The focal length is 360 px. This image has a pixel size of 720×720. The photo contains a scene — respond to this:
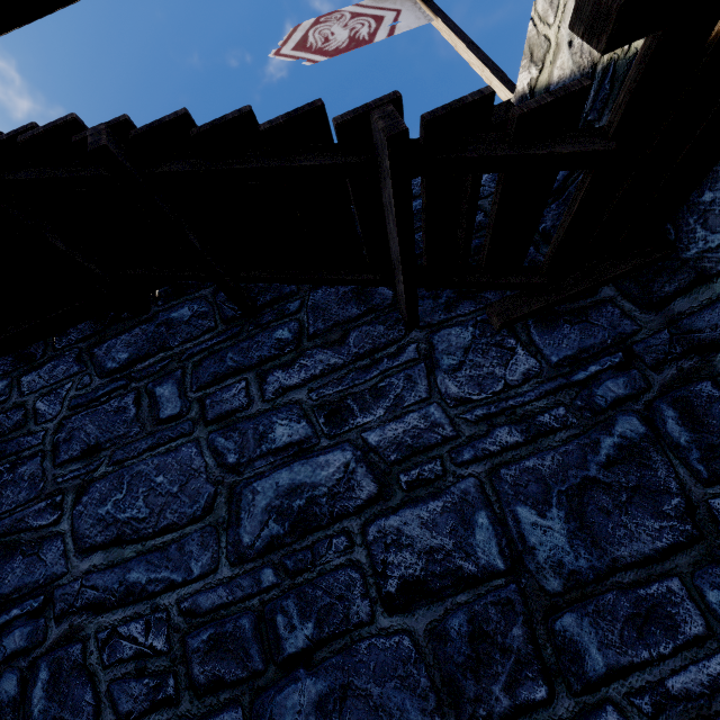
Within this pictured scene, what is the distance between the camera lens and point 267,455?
283 centimetres

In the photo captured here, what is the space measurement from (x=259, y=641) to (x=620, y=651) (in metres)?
2.17

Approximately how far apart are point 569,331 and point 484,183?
1.68m

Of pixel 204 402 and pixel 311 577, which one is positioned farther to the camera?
pixel 204 402

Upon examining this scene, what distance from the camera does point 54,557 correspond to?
2.82m

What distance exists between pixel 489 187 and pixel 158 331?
11.4ft

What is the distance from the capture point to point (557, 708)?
2.00 metres

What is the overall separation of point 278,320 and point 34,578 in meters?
2.77

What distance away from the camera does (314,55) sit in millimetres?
6309

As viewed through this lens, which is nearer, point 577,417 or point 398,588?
point 398,588

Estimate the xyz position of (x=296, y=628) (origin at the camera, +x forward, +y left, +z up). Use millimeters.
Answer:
(2355, 416, -1756)

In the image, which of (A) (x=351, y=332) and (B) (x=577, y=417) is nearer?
(B) (x=577, y=417)

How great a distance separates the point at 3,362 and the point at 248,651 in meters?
3.70

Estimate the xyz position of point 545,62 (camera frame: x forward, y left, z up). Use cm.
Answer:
(284, -146, 235)

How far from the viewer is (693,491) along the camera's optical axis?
226 centimetres

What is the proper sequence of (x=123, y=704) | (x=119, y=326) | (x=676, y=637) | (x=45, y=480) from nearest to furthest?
(x=676, y=637) → (x=123, y=704) → (x=45, y=480) → (x=119, y=326)

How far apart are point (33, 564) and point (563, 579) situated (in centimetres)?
387

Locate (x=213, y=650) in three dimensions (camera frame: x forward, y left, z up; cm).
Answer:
(239, 97, -193)

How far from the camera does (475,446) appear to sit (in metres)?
2.58

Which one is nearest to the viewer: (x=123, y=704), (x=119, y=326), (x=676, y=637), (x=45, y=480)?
(x=676, y=637)

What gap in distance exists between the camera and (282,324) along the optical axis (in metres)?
3.26

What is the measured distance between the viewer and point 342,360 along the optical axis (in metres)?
3.02

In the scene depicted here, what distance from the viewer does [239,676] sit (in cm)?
231
